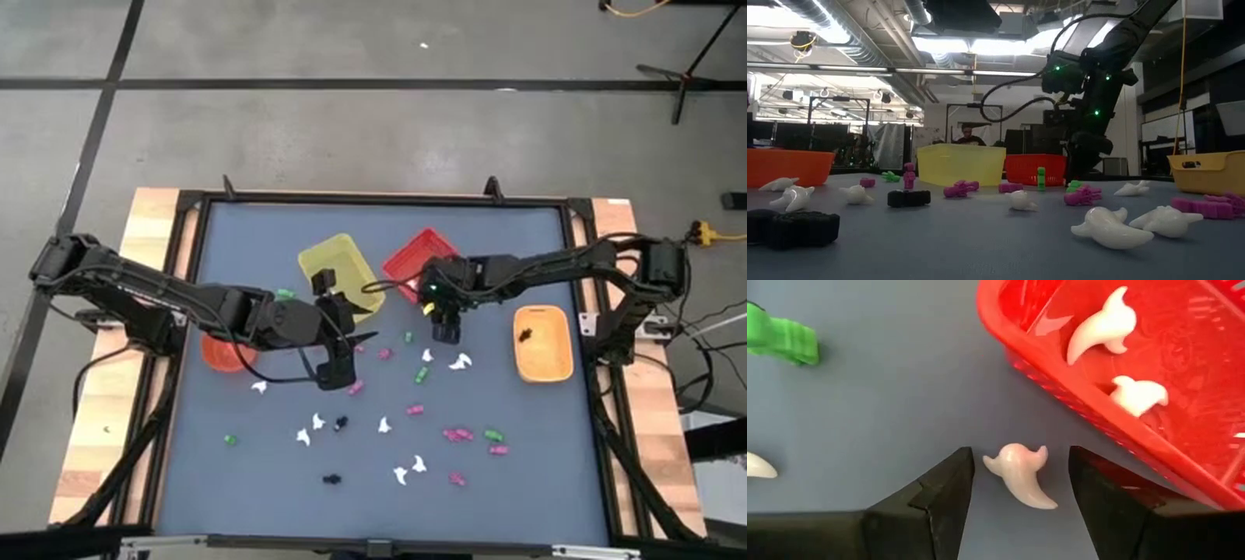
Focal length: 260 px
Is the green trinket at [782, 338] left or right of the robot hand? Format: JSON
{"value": "left"}
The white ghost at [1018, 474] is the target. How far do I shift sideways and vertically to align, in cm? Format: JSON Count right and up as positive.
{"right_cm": -0.1, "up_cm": -0.2}
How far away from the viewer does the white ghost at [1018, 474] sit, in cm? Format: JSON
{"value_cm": 10.5}
